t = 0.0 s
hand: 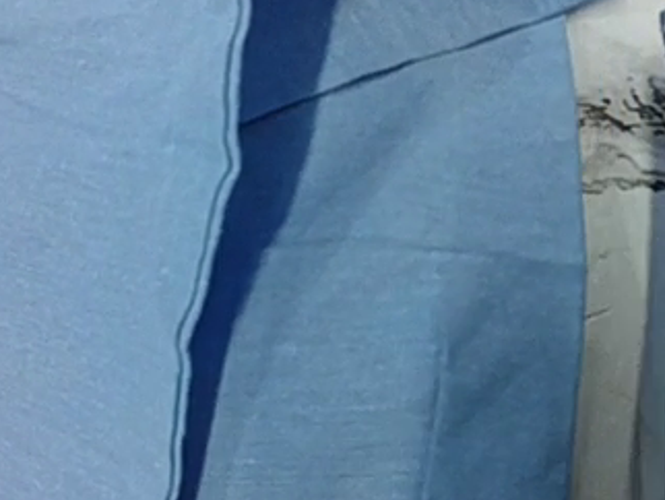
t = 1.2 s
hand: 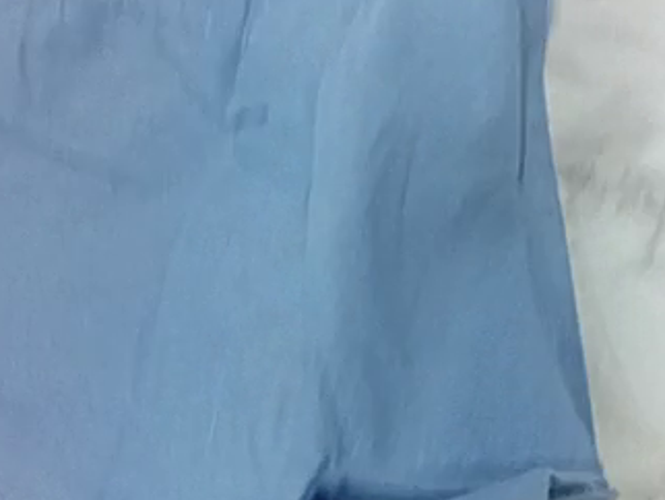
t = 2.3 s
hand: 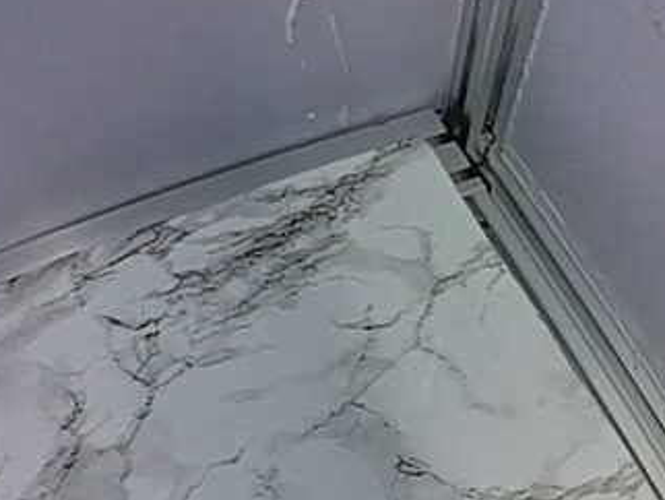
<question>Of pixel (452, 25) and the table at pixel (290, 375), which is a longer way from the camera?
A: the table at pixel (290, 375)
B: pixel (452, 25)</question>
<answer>B</answer>
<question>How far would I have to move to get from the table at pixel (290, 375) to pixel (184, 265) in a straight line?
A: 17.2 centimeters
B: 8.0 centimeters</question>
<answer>B</answer>
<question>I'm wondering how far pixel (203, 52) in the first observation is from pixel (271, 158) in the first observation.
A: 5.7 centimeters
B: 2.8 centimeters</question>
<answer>B</answer>
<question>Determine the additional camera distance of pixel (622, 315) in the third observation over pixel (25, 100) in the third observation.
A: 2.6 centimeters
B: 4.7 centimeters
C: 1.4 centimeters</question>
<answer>B</answer>
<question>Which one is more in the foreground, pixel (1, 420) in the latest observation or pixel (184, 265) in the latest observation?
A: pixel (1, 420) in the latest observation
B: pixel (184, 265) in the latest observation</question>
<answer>A</answer>
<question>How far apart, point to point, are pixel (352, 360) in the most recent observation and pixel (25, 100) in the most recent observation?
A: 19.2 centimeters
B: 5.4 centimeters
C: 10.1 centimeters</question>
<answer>A</answer>
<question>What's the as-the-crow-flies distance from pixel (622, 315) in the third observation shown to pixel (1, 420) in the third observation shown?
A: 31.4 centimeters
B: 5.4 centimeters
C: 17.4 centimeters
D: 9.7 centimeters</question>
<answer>A</answer>
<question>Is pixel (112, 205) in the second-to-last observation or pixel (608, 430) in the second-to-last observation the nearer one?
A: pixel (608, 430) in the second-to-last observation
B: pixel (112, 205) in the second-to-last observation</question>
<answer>A</answer>
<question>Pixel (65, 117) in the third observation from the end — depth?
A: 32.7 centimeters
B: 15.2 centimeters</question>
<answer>B</answer>
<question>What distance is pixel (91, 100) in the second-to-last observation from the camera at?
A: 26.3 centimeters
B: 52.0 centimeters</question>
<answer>A</answer>
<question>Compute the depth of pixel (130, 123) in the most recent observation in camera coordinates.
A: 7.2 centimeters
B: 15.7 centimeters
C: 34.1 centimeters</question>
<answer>C</answer>
